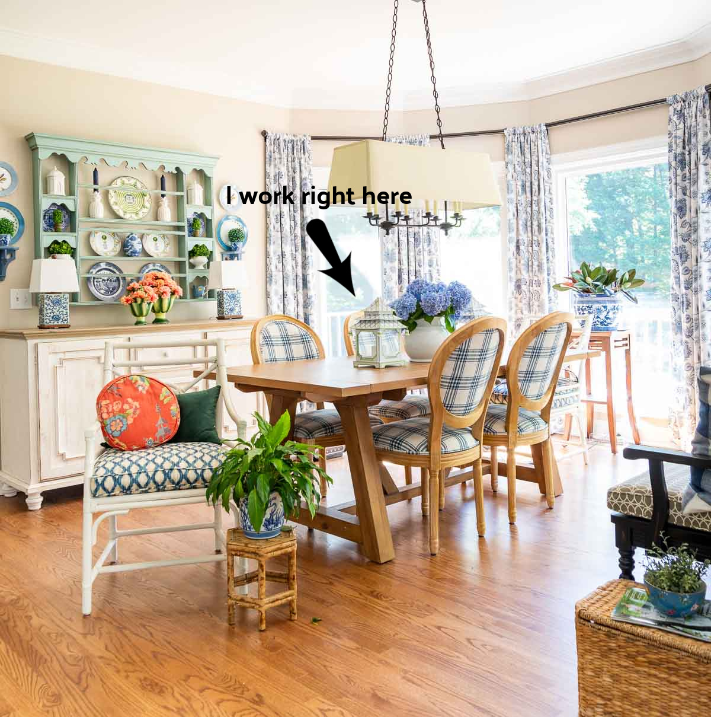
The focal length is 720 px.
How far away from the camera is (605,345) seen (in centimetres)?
497

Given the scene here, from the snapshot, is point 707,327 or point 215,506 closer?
point 215,506

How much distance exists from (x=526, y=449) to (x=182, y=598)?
10.3 feet

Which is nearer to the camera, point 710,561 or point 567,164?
point 710,561

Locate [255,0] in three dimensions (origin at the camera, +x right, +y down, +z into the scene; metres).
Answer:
(-0.55, -1.98, 3.98)

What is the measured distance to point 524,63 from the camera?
5199mm

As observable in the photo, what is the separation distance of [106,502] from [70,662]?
541 millimetres

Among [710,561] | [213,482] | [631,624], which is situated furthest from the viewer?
[213,482]

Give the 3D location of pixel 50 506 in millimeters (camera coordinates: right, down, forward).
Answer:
(-1720, 836, 4043)

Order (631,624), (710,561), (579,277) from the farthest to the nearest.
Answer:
(579,277) → (710,561) → (631,624)

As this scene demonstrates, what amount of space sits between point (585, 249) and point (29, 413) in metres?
4.16

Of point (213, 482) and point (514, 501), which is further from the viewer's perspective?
point (514, 501)

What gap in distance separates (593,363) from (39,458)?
4004 mm

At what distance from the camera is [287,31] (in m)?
4.45

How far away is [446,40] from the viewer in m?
4.65

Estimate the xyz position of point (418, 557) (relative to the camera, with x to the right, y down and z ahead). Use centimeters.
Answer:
(27, 85, 307)

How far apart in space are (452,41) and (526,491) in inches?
115

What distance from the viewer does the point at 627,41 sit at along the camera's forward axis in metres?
4.82

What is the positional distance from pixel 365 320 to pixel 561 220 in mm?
2930

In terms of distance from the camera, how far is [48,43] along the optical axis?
14.4 feet

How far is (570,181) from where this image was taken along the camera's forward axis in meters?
5.67

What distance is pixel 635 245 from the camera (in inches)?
212

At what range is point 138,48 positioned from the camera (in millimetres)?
4652
